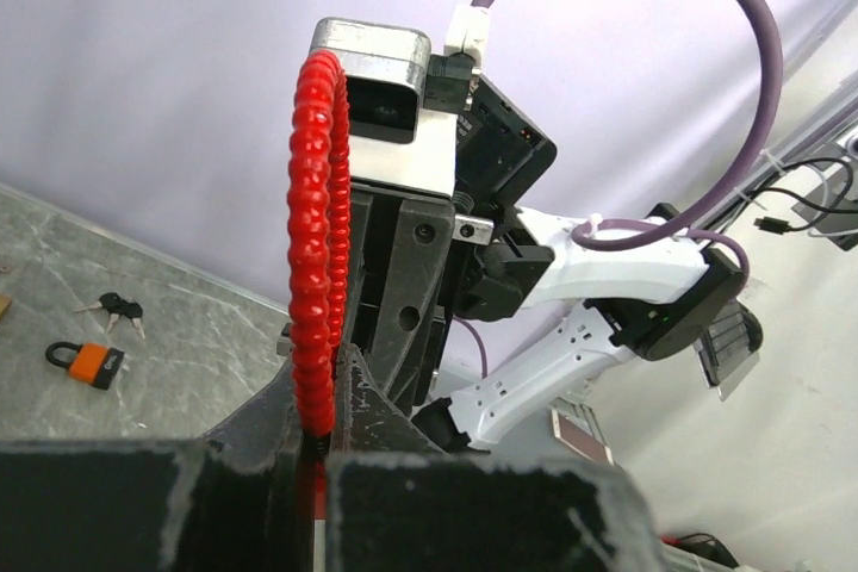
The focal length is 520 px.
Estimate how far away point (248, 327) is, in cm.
73.0
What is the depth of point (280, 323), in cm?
77.3
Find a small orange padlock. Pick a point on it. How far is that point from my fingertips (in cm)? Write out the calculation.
Where the fingertips would meet: pixel (332, 349), depth: about 14.9 cm
Small orange padlock: pixel (93, 368), depth: about 53.5 cm
Forward = object depth - fingertip depth = 53.5 - 14.9 = 38.6 cm
Right of the fingertips: about -26.6 cm
Down from the fingertips: about 6.6 cm
Straight-line distance = sqrt(forward^2 + right^2 + down^2) = sqrt(38.6^2 + (-26.6)^2 + 6.6^2) = 47.3 cm
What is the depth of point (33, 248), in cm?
62.4
